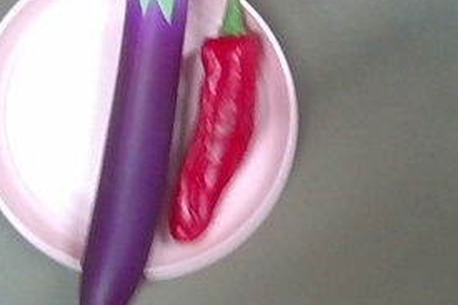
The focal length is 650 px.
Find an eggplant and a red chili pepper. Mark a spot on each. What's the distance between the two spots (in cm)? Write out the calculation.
Eggplant: pixel (132, 189), depth ≈ 36.9 cm
Red chili pepper: pixel (224, 119), depth ≈ 38.8 cm
Offset across the image ≈ 6.5 cm
Depth offset = 38.8 - 36.9 = 1.9 cm
Distance = √(offset across the image² + depth offset²) = √(6.5² + 1.9²) = 6.8 cm
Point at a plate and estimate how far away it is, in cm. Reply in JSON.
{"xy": [50, 57], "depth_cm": 40.6}
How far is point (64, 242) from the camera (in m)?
0.406
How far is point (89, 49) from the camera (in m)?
0.410
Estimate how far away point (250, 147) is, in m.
0.422
